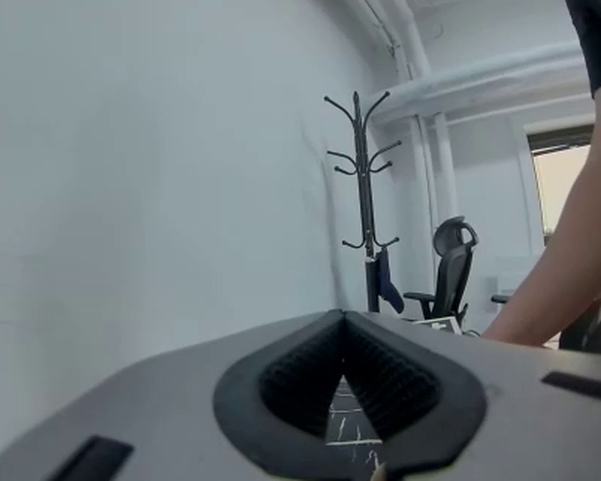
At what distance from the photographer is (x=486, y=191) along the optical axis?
1.354 metres

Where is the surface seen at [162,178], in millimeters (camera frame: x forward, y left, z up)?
(589, 395, 161)

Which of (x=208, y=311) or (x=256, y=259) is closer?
(x=208, y=311)

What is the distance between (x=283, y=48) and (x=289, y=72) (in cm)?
13.9

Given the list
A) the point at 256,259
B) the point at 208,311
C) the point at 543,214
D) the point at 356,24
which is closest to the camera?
the point at 208,311

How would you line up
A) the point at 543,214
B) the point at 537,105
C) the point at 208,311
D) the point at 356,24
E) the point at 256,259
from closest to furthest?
the point at 208,311 < the point at 256,259 < the point at 537,105 < the point at 543,214 < the point at 356,24

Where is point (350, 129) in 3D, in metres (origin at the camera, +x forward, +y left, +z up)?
(1.334, -0.316, 0.732)

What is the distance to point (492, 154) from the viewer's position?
127.5cm

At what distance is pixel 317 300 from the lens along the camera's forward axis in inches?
41.90

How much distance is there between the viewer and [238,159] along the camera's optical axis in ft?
2.514

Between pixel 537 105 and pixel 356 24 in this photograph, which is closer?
pixel 537 105

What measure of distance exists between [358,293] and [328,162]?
2.596 feet

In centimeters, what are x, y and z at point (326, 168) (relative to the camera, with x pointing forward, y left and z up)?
(113.3, -13.2, 38.0)

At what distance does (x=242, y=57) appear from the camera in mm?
739

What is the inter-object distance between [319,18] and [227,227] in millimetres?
1531

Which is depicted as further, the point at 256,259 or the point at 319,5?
the point at 319,5

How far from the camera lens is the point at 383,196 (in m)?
1.674

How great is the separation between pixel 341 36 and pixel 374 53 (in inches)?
24.79

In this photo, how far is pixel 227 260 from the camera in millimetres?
746

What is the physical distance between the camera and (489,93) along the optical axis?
0.992m

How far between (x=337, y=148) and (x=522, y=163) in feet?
4.806

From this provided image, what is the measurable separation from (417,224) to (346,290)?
0.973 metres

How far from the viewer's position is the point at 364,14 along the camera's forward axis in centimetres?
138.4
